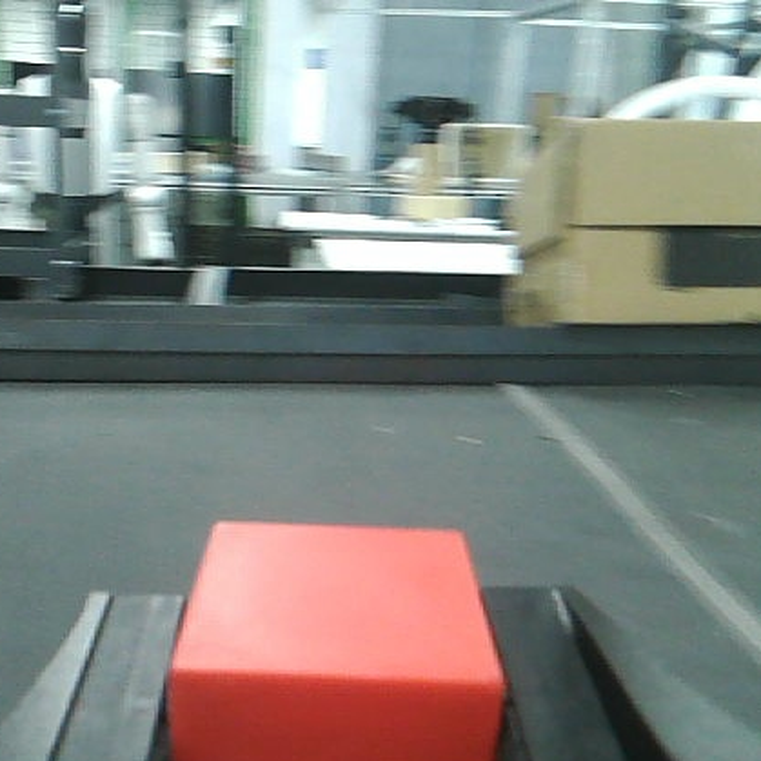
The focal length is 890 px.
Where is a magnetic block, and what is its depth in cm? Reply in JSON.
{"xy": [335, 680], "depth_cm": 9.2}
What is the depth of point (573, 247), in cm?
115.9
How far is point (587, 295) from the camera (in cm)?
115.9
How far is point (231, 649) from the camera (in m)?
0.09
